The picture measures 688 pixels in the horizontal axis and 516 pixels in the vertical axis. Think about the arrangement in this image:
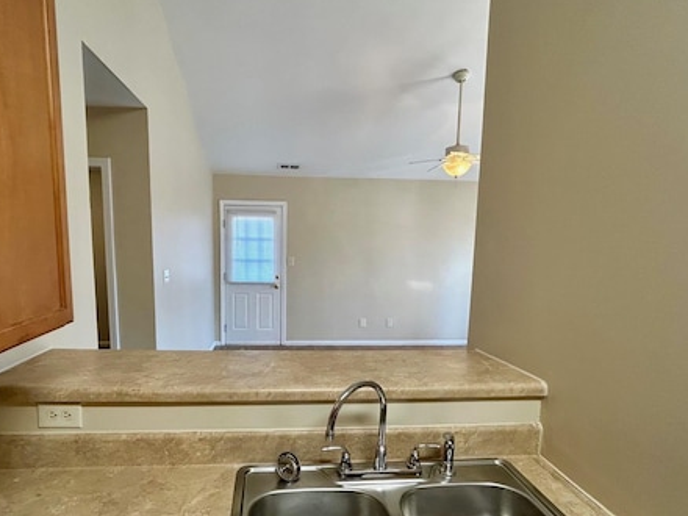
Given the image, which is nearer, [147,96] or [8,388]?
[8,388]

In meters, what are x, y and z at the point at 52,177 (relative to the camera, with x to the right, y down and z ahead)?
(-0.68, -0.18, 0.82)

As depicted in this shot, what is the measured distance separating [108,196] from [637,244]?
266 cm

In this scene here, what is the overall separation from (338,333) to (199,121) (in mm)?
3391

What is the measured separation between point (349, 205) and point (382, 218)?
518 millimetres

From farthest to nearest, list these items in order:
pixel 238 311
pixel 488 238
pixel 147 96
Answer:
pixel 238 311 → pixel 147 96 → pixel 488 238

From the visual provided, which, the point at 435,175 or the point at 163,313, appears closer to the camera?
the point at 163,313

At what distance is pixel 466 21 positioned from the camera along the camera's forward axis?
3.07 meters

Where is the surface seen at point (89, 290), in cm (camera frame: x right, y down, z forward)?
(-110, 14, 149)

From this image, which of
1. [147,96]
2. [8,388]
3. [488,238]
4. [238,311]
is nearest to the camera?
[8,388]

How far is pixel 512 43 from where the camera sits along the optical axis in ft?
4.29

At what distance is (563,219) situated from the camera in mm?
1043

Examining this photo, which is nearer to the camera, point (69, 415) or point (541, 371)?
point (69, 415)

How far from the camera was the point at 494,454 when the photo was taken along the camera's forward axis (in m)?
1.08

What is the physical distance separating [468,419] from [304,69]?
3184 mm

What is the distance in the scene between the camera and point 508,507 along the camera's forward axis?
953 millimetres

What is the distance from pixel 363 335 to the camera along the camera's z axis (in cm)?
570

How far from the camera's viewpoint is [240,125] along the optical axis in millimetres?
4107

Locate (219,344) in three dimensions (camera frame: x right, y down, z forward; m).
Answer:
(-1.85, 1.28, 5.22)

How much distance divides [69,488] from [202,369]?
42 cm

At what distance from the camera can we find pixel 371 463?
997 mm

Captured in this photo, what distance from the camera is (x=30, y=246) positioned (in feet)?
2.39

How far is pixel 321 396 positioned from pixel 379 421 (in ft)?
0.56
